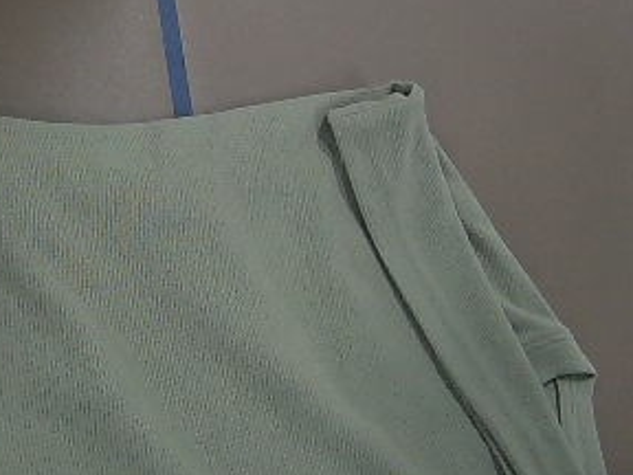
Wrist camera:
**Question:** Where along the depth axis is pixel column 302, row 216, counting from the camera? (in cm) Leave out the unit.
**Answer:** 51.9

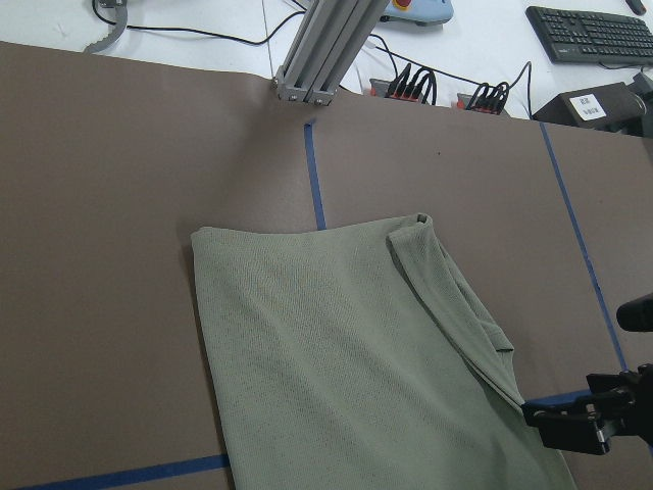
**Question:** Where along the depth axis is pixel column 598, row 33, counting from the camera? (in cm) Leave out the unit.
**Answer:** 108.5

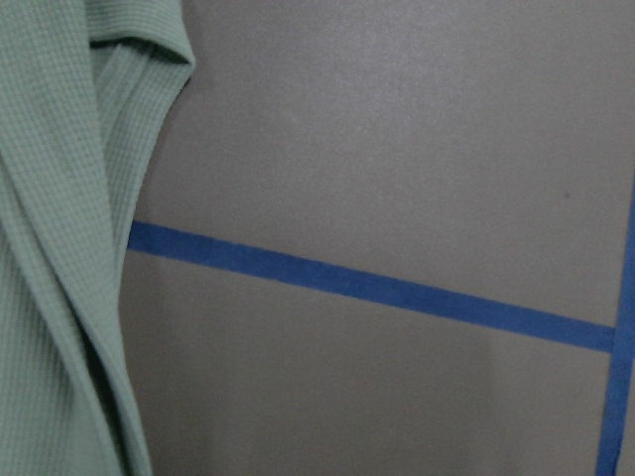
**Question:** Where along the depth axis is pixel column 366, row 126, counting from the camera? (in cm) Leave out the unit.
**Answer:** 17.1

